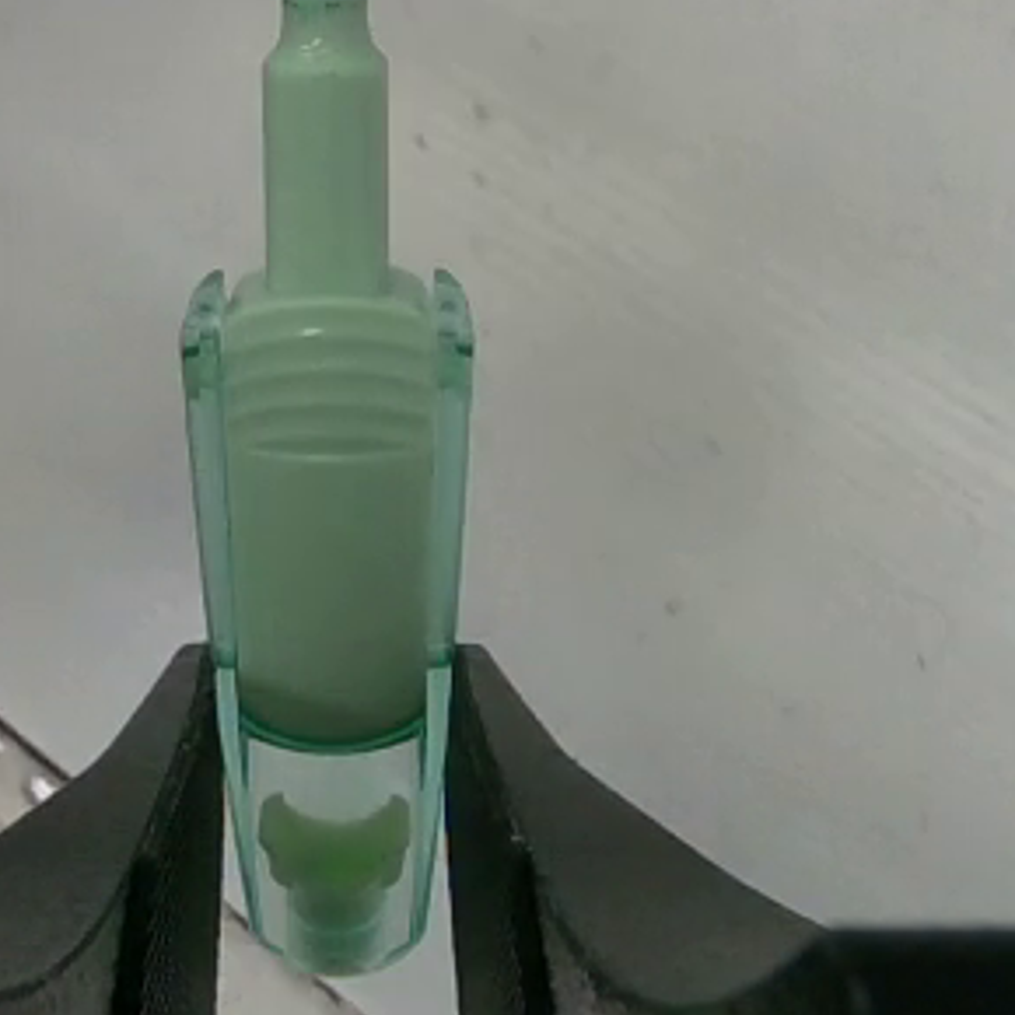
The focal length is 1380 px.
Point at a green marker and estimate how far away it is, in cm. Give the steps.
Pixel: (330, 372)
Edges: (190, 437), (467, 437)
Size in the image = 467 - 190 = 277 px
Physical size ≈ 2.6 cm
Depth = focal length * physical size / size in the image = 1380 * 2.6 / 277 = 13.0 cm
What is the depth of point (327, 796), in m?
0.14
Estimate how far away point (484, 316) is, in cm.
31.6
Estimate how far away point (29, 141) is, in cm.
35.8
